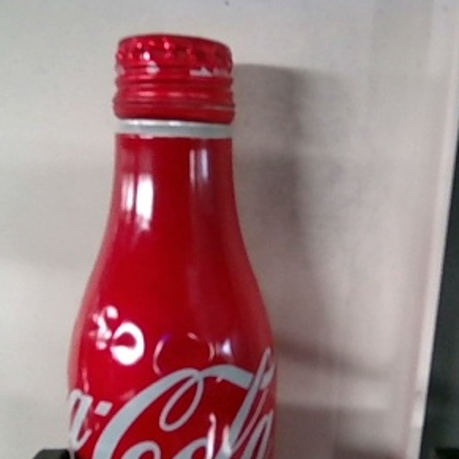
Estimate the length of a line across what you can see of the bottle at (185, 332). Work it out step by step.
True span ≈ 4.6 cm
Opposite edges: (74, 332), (272, 332)
Span in the image = 272 - 74 = 198 px
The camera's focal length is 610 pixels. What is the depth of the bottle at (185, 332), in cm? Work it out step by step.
Depth = focal length × true span / span in the image = 610 × 4.6 / 198 = 14.2 cm
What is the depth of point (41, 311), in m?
0.204
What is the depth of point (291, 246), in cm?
18.1
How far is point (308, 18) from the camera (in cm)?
17.1
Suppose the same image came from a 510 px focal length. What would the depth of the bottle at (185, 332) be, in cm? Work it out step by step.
Depth = focal length × true span / span in the image = 510 × 4.6 / 198 = 11.8 cm
